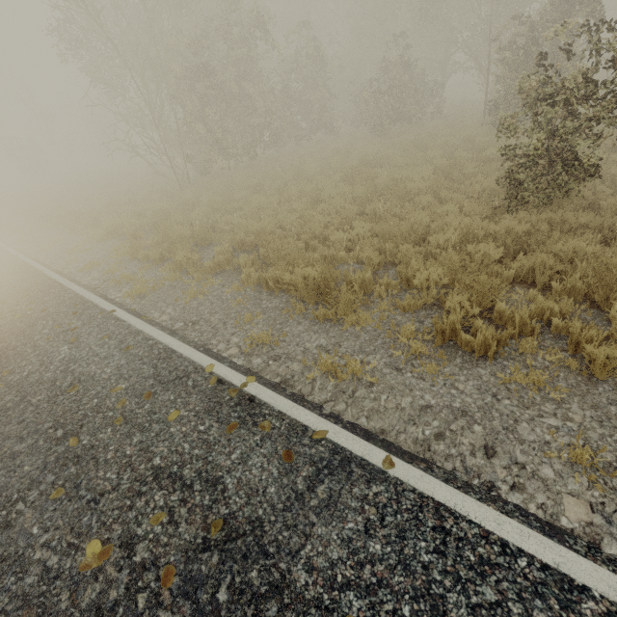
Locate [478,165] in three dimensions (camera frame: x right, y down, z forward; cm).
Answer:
(570, -480, 1034)

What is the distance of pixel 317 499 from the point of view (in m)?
2.54

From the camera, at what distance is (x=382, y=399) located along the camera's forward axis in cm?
345

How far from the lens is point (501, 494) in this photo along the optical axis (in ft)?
8.18

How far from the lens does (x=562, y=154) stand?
17.3 feet

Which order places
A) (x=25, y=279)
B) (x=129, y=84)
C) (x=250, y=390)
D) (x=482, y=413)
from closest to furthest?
(x=482, y=413) < (x=250, y=390) < (x=25, y=279) < (x=129, y=84)

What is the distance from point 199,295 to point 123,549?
4.33 metres

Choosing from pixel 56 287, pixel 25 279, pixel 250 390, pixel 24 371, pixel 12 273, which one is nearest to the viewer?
pixel 250 390

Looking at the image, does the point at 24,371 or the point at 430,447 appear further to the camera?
the point at 24,371

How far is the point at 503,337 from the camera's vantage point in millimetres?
3604

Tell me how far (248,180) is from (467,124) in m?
11.7

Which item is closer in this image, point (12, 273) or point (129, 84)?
point (12, 273)

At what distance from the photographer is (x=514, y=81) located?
506 inches

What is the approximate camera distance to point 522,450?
2768 mm

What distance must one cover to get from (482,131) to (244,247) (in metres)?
11.7

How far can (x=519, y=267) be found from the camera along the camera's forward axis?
5.05 meters

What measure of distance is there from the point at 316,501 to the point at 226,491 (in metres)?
0.81

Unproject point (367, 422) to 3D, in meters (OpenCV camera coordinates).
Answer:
(0.62, 1.19, 3.21)

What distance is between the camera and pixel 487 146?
11.1m

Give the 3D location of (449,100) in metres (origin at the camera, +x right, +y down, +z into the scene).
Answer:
(12.35, -18.16, 26.97)

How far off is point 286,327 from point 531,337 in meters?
3.21

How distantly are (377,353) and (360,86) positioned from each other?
26.5 metres

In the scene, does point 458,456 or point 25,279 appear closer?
point 458,456
